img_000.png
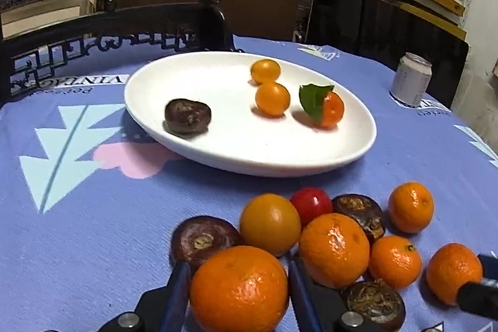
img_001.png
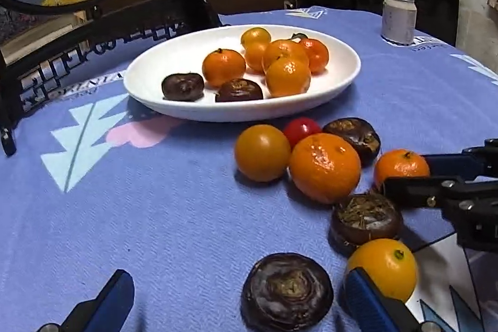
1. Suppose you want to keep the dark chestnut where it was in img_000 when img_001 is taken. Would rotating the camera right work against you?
no
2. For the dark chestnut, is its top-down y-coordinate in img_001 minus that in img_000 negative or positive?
positive
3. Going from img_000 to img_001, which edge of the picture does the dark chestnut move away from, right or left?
left
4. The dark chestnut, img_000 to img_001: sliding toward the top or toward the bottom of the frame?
toward the bottom
